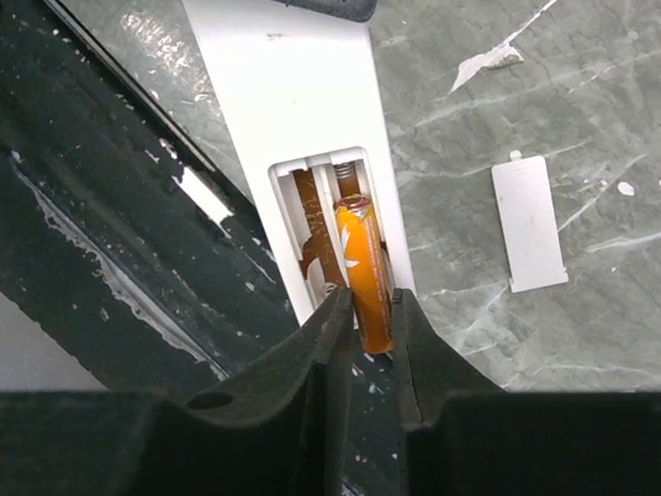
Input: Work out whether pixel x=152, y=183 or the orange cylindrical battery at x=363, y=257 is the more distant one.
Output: That would be pixel x=152, y=183.
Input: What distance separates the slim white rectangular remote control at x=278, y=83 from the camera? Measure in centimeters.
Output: Looks like 11.4 cm.
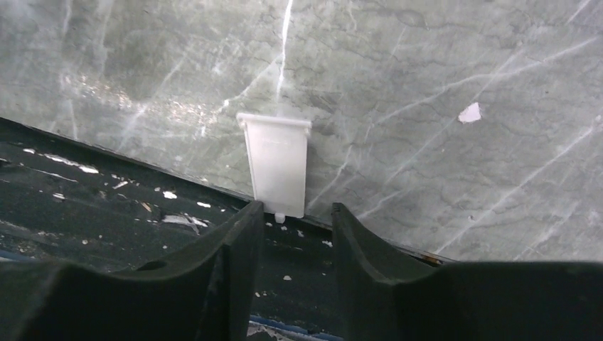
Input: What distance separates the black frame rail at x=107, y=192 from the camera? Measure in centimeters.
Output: Looks like 14.6 cm.
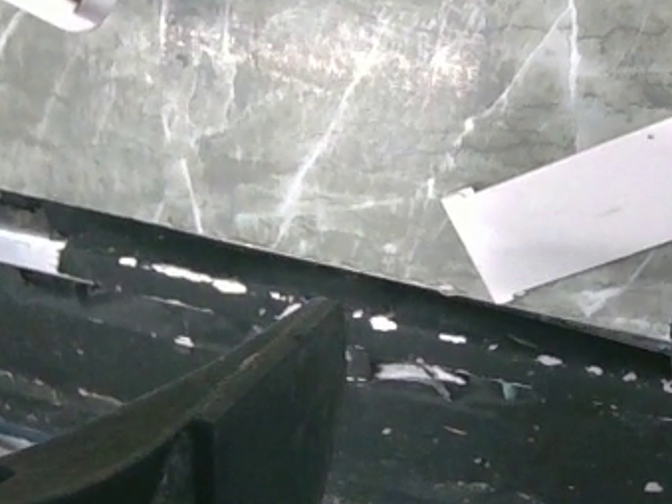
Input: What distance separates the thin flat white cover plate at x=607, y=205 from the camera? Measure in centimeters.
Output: Looks like 16.9 cm.
